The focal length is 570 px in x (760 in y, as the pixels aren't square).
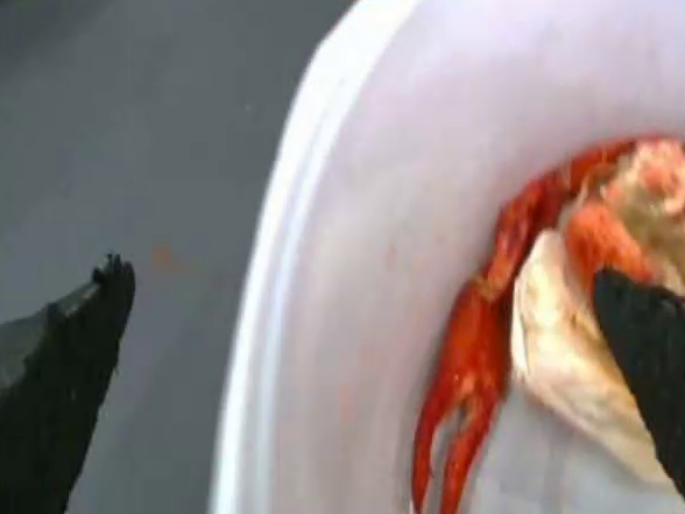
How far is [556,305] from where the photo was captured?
146 millimetres

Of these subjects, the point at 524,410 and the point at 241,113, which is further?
the point at 241,113

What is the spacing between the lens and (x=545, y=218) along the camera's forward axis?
0.528 feet

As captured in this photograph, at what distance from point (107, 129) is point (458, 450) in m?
0.163

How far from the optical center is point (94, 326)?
4.05 inches

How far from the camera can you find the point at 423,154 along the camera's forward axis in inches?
5.07

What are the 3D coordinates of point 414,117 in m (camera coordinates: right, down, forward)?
(0.015, -0.022, 0.122)

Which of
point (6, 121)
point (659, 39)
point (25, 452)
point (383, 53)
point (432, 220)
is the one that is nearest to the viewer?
point (25, 452)

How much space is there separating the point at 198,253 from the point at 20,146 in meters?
0.085

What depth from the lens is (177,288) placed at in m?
0.191

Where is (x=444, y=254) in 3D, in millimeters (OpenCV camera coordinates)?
(27, 0, 150)

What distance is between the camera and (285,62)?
0.797 feet

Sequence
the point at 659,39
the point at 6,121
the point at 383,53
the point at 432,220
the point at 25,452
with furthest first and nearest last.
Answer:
the point at 6,121
the point at 659,39
the point at 432,220
the point at 383,53
the point at 25,452

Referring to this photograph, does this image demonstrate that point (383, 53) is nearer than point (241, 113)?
Yes

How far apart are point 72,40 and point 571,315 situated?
221mm

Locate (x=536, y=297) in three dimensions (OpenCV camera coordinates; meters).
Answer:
(0.050, 0.008, 0.149)

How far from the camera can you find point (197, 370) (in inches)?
6.98

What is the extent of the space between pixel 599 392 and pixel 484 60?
2.67 inches

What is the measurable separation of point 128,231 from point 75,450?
0.382 ft

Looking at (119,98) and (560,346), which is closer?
(560,346)

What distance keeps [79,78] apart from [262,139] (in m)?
0.083

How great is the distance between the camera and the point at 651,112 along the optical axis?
0.169 meters

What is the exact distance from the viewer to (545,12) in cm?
14.3
